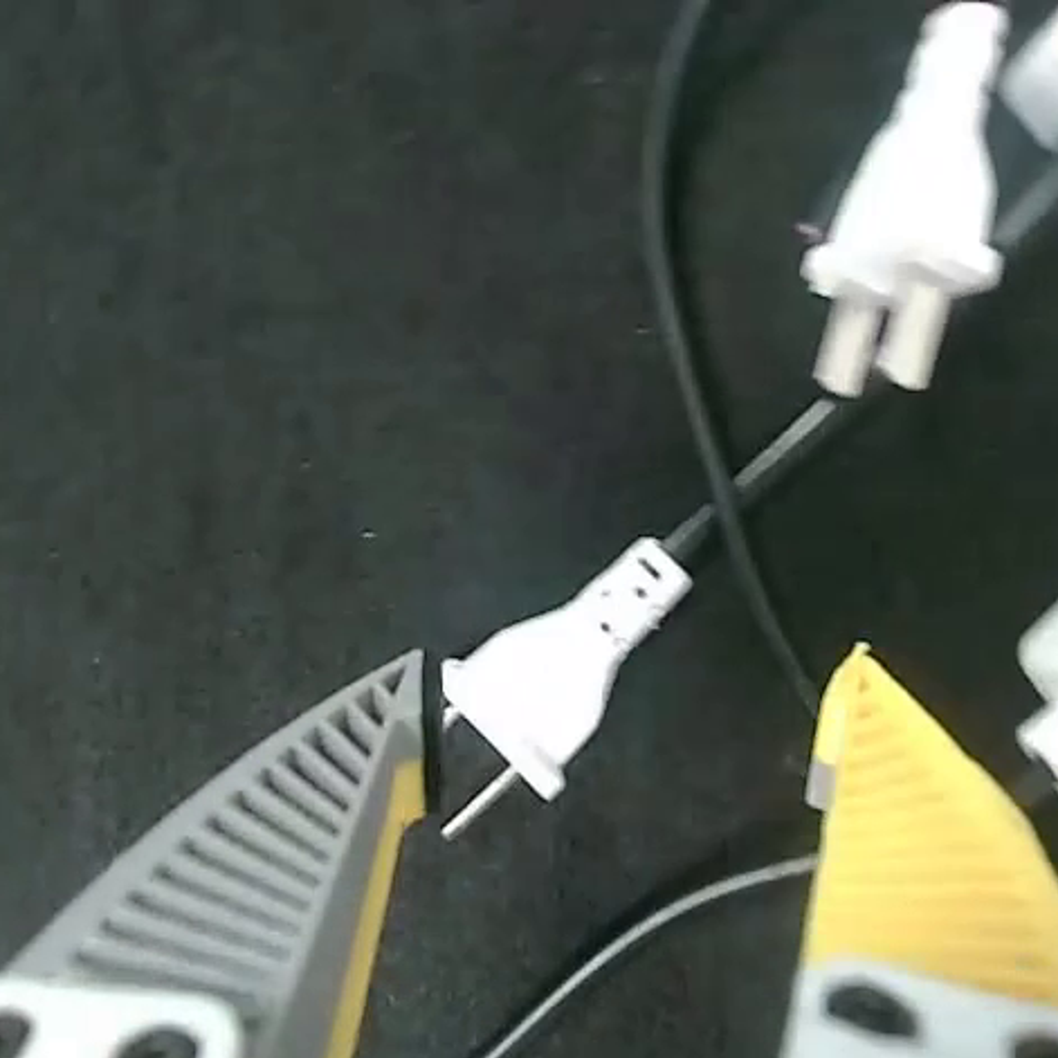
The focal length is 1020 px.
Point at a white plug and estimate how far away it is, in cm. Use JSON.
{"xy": [904, 248], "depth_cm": 13.3}
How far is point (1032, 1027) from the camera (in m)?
0.073
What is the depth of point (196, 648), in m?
0.159
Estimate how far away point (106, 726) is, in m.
0.161
